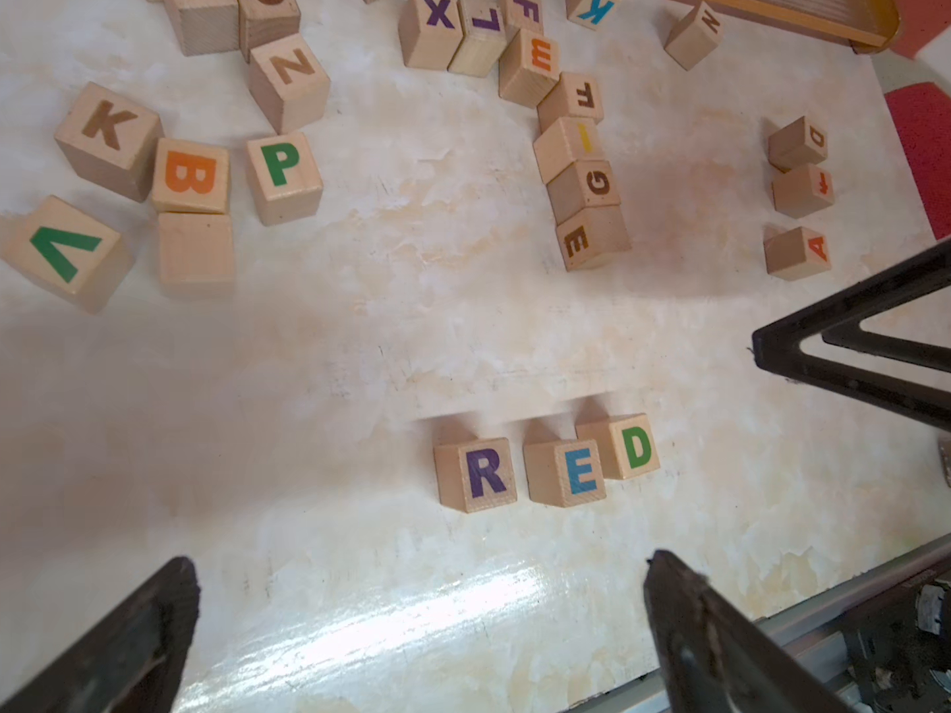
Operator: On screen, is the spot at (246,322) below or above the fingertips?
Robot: In the camera image, the spot at (246,322) is above the fingertips.
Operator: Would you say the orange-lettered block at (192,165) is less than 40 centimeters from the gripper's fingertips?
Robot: Yes
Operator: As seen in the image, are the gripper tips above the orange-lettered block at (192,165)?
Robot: No.
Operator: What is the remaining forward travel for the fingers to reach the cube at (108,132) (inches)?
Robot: Counting only the direction the gripper points, the cube at (108,132) is ahead of the jaw tips by 5.5 inches.
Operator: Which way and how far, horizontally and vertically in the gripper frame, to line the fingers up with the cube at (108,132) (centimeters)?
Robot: In the end effector's frame, pointing the fingers straight at the cube at (108,132) calls for a shift of 13.0 centimeters left and 7.1 centimeters up.
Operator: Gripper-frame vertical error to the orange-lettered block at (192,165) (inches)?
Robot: For the arm to point straight at the orange-lettered block at (192,165), its up/down shift in the tool frame is 2.3 inches up.
